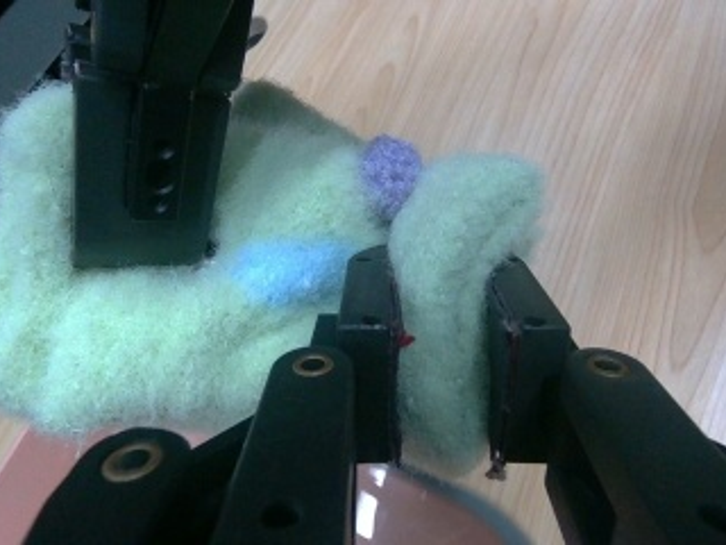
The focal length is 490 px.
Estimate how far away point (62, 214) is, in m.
0.107
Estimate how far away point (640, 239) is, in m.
0.240
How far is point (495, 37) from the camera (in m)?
0.334
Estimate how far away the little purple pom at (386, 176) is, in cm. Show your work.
Physical size ≈ 1.1 cm
Edge pixels: (361, 164), (411, 189)
Size in the image = sqrt((411 - 361)^2 + (189 - 164)^2) = 56 px
Depth = focal length * physical size / size in the image = 490 * 1.1 / 56 = 9.6 cm
